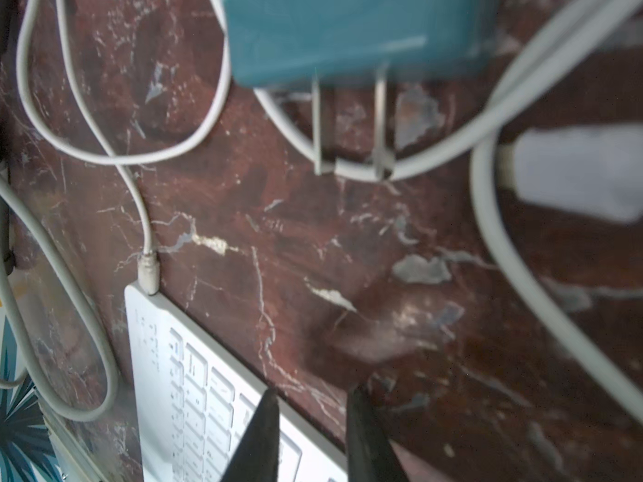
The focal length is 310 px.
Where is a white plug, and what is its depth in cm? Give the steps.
Position in the image: (593, 170)
Opposite edges: (629, 124), (629, 222)
Apparent size = 222 − 124 = 98 px
Actual size ≈ 1.5 cm
Depth = focal length × actual size / apparent size = 310 × 1.5 / 98 = 4.7 cm
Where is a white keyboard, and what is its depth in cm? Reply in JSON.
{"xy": [197, 391], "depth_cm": 14.5}
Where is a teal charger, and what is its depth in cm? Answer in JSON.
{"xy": [333, 19], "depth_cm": 4.4}
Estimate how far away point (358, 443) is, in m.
0.073
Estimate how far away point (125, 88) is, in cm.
12.3
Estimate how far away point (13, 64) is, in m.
0.183
